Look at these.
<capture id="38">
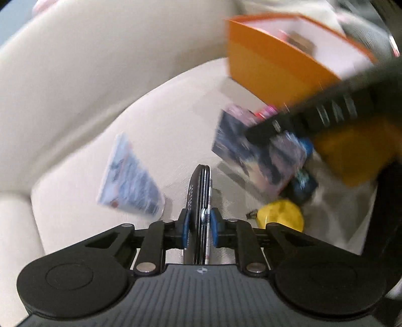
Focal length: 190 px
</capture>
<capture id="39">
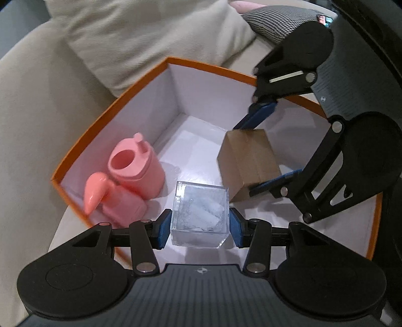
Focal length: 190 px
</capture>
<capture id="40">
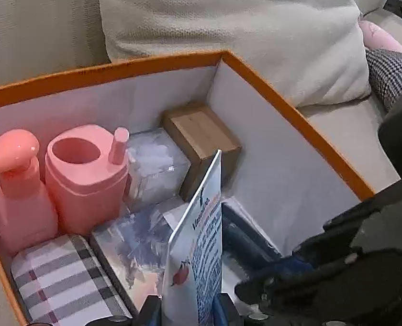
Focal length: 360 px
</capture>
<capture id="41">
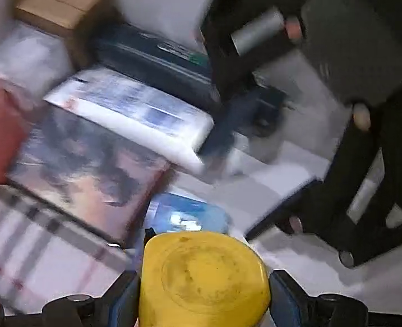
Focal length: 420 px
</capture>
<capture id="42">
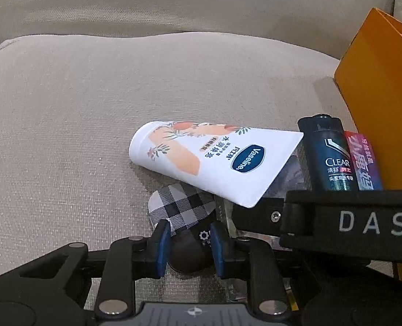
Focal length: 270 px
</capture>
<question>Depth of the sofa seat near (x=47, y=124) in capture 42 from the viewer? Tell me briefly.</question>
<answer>Estimated at 22.2 centimeters.</answer>
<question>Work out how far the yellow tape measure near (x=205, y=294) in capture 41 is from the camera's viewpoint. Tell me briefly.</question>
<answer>Estimated at 13.1 centimeters.</answer>
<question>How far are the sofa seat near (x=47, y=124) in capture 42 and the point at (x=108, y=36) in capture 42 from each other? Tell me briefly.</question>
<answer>About 19.4 centimeters apart.</answer>
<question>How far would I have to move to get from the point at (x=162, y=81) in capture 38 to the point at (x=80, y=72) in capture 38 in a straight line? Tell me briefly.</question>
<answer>The distance is about 17.9 centimeters.</answer>
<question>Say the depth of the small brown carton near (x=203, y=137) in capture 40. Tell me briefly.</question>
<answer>The depth is 29.2 centimeters.</answer>
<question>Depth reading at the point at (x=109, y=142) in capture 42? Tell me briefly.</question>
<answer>22.0 centimeters.</answer>
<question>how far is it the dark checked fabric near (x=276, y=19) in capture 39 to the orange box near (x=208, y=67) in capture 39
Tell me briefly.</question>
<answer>Estimated: 33.1 centimeters.</answer>
